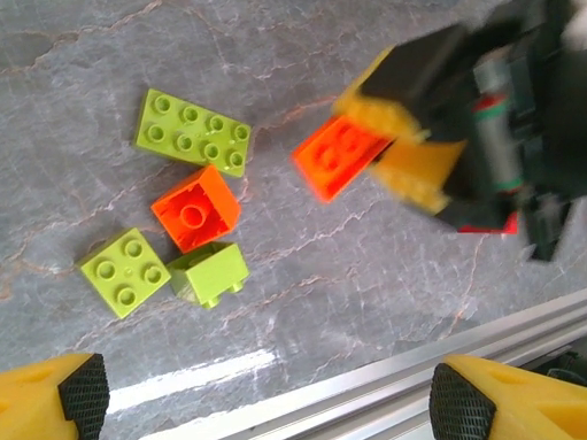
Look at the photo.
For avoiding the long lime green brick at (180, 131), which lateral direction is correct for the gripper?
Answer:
Right.
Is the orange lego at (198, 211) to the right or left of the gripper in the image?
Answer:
Left.
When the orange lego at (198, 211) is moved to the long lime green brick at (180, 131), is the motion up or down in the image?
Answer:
Up.
